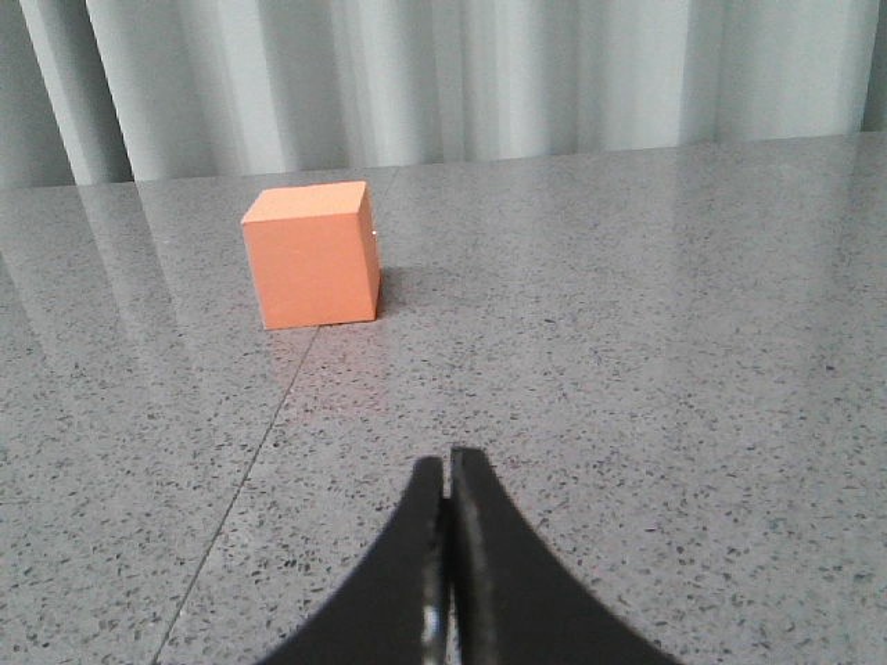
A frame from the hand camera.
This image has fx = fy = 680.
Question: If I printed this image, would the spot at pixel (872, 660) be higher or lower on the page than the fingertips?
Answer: lower

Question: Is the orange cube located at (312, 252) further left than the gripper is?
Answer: yes

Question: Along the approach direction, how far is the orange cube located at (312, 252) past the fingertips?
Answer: around 24.8 cm

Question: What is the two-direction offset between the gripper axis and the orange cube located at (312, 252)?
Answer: 7.1 cm to the left, then 2.3 cm down

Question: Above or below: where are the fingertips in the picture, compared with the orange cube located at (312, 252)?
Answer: below

